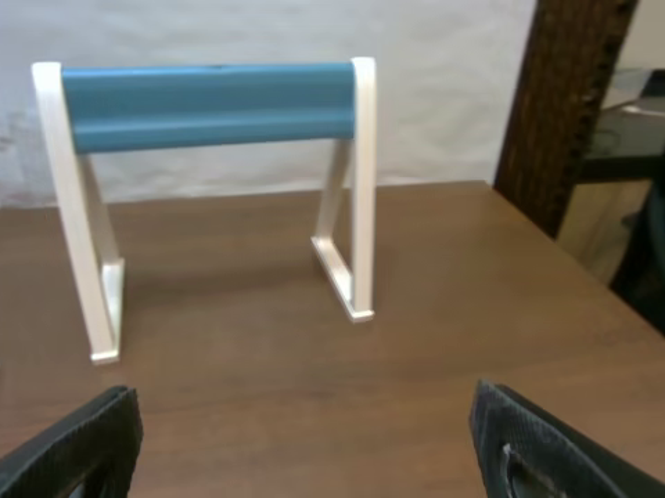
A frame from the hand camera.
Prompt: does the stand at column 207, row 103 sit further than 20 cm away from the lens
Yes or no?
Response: yes

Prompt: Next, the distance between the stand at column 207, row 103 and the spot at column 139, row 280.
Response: The distance of the stand at column 207, row 103 from the spot at column 139, row 280 is about 27 cm.

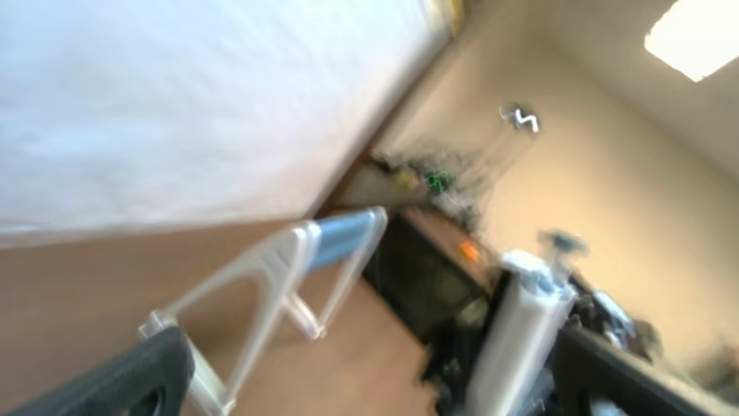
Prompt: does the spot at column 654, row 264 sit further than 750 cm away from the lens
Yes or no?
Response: no

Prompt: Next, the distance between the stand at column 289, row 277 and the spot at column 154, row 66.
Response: The distance of the stand at column 289, row 277 from the spot at column 154, row 66 is about 32 cm.

